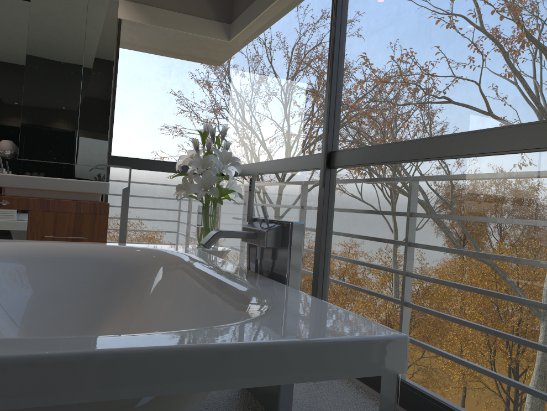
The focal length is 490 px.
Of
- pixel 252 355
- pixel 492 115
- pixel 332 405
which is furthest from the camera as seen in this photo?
pixel 492 115

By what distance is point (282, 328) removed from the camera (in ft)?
3.48

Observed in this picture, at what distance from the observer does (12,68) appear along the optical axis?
3.81 m

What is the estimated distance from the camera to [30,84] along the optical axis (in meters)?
3.65

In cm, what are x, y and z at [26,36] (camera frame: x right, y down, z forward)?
(-194, -133, 384)

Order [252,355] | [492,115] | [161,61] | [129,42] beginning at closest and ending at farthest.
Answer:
[252,355]
[161,61]
[129,42]
[492,115]

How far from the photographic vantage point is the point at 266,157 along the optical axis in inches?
209

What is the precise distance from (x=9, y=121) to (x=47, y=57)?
23.4 inches

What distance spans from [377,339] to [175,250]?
5.38ft

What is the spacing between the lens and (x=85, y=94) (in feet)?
12.5

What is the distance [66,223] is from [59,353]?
278 centimetres

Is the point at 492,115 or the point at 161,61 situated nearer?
the point at 161,61

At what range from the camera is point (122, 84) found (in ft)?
20.9

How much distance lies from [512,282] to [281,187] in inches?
460

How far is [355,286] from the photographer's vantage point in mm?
4890

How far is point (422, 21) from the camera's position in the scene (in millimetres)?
3466

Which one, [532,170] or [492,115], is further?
[492,115]

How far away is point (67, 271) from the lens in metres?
2.41

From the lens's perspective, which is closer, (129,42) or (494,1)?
(494,1)

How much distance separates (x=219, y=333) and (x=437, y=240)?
236 centimetres

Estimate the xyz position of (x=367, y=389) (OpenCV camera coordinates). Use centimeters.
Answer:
(41, 80, 215)

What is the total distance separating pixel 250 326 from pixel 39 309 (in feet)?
5.38

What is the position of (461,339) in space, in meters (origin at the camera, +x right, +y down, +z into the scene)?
(12.78, 9.11, 33.30)
